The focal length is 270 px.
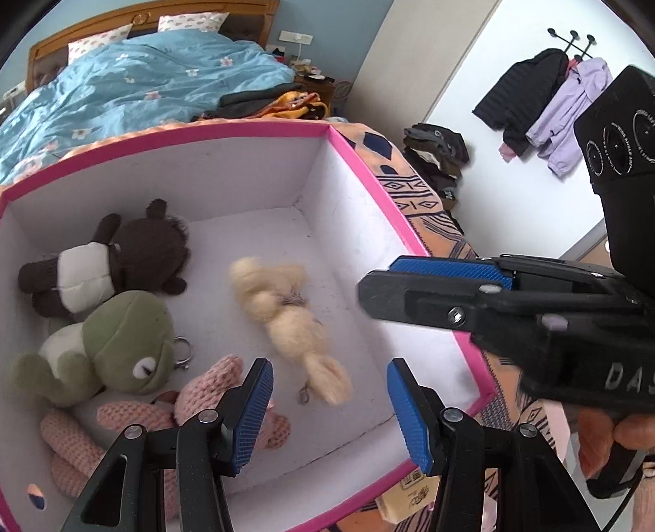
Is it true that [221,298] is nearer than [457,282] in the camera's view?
No

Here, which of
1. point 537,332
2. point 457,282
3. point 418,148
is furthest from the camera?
point 418,148

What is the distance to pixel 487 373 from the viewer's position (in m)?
0.12

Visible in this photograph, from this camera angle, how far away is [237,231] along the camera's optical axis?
9.52 inches

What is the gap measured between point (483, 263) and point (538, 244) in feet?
4.33

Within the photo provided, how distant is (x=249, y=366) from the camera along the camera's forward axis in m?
0.18

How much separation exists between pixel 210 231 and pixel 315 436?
0.20 m

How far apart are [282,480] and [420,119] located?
1837 mm

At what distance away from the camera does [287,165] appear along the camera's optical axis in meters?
0.23

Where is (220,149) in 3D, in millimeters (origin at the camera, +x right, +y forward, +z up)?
(-81, 180, 90)

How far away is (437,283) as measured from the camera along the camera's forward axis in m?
0.08

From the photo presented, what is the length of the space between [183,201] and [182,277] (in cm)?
6.6

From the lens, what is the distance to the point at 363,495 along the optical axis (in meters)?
0.07

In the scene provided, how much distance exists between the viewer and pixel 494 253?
1252 mm

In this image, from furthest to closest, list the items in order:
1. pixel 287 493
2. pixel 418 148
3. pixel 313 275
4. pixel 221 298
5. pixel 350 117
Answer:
pixel 350 117 → pixel 418 148 → pixel 313 275 → pixel 221 298 → pixel 287 493

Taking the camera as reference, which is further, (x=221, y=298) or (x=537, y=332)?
(x=221, y=298)

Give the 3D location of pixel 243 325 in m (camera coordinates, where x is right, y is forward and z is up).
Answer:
(-0.065, 0.195, -0.045)

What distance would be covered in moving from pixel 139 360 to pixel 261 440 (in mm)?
81

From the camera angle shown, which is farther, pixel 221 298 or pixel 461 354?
pixel 221 298

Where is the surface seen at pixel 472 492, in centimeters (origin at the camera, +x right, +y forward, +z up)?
(3.4, 3.8, -5.0)

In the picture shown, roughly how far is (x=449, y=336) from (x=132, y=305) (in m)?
0.19

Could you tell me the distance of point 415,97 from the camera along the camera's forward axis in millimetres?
1446

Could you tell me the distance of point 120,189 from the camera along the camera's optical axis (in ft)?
0.51
